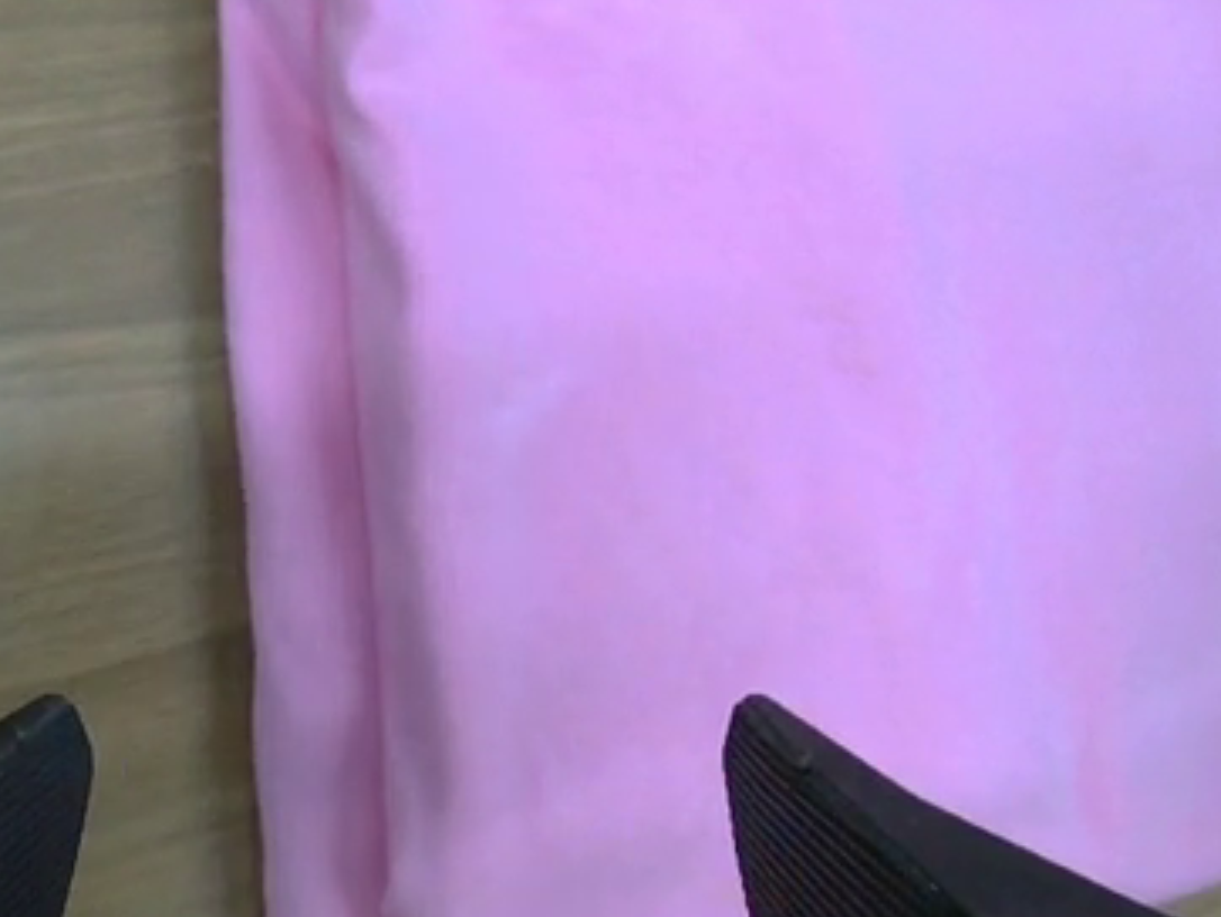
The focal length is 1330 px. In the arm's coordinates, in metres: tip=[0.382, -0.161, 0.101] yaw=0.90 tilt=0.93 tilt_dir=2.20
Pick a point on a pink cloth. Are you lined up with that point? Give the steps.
Pink cloth: at (787, 257)
Where the gripper would land if lowered vertically: (274, 678)
Error right in the image ≈ 0.095 m
Error up in the image ≈ 0.074 m
Image right, in the arm's axes = (cos(yaw), sin(yaw)) = (cos(0.90), sin(0.90)) = (0.622, 0.783)
Image up, in the arm's axes = (-sin(yaw), cos(yaw)) = (-0.783, 0.622)
Move = error right * image right + error up * image up = 0.095 * (0.622, 0.783) + 0.074 * (-0.783, 0.622) = (0.001, 0.120) m
Target = tip + move = (0.382, -0.161) + (0.001, 0.120) = (0.383, -0.041) m
Distance to move = sqrt(0.001^2 + 0.120^2) = 0.120 m
Lined up (within 0.02 m)? 0.120 >= 0.02, so no
